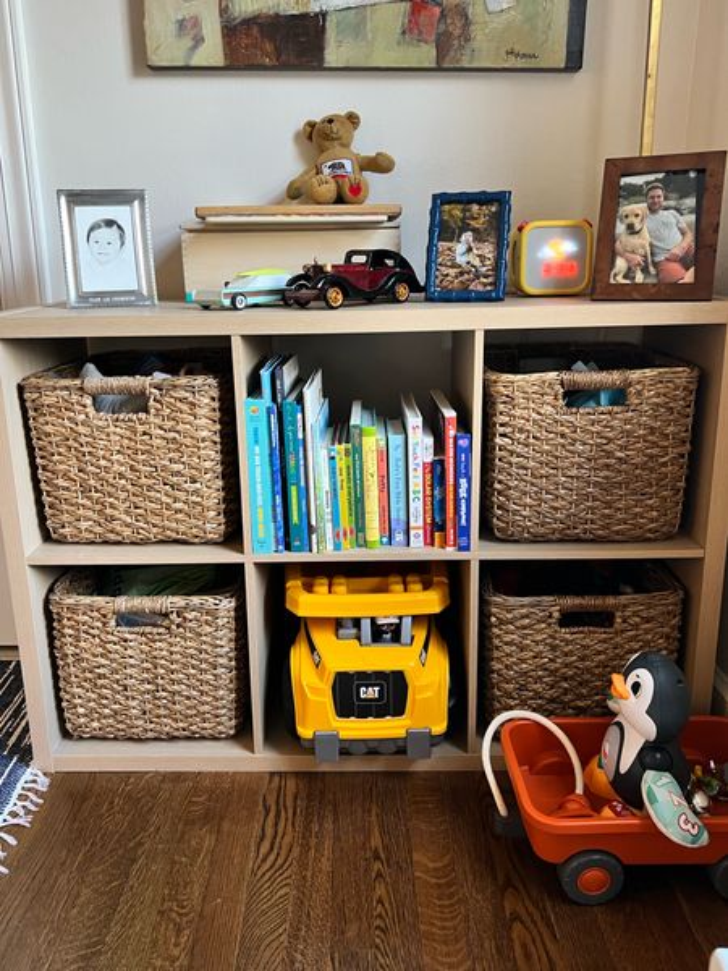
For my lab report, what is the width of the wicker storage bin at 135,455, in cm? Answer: Close to 31 centimetres.
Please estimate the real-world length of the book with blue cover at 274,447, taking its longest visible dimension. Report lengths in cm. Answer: Around 29 centimetres long.
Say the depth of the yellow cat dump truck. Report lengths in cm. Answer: 196 centimetres from the camera.
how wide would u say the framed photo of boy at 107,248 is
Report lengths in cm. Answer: 14 centimetres
